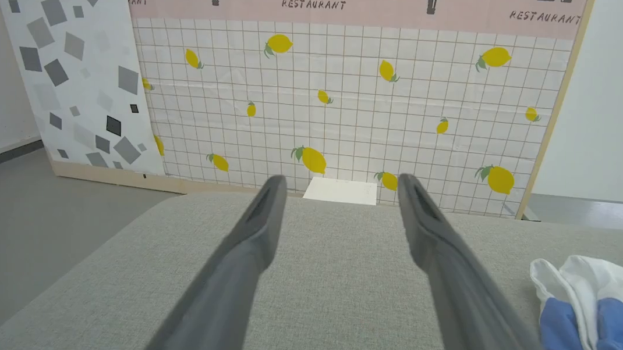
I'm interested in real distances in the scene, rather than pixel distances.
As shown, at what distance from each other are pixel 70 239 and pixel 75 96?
1.676ft

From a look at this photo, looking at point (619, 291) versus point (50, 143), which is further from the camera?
point (50, 143)

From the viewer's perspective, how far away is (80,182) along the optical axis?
1259mm

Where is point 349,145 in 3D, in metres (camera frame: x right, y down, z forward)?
(0.119, -0.095, 0.907)

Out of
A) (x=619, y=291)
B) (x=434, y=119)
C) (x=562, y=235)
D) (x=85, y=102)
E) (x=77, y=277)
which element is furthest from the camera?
(x=85, y=102)

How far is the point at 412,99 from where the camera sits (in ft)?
2.630

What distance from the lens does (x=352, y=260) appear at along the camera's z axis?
1.011ft

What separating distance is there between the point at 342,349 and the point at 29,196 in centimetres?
147.8

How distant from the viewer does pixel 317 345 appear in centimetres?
22.3

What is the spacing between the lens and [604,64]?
795mm

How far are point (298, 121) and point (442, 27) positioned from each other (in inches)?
18.88

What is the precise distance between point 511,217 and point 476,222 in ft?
2.164

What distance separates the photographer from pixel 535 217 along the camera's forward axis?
88.3 centimetres

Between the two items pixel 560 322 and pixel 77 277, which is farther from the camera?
pixel 77 277

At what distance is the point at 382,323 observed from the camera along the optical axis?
9.33 inches

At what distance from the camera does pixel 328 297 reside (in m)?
0.264

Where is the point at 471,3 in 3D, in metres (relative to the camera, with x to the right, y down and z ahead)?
(0.401, -0.432, 0.668)

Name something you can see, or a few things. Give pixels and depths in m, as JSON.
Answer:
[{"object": "lemon-patterned panel", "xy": [338, 98], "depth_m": 0.849}]
